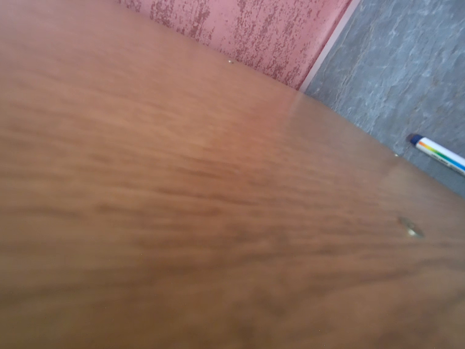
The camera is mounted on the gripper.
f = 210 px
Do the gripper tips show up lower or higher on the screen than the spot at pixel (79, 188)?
In the frame, the gripper tips appear lower than the spot at pixel (79, 188).
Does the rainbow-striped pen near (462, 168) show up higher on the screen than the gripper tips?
Yes.
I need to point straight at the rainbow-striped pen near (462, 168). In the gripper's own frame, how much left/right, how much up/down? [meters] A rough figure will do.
Move 0.19 meters to the right and 0.02 meters up.
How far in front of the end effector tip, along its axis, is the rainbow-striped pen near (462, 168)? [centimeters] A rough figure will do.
I'd say 9 centimeters.
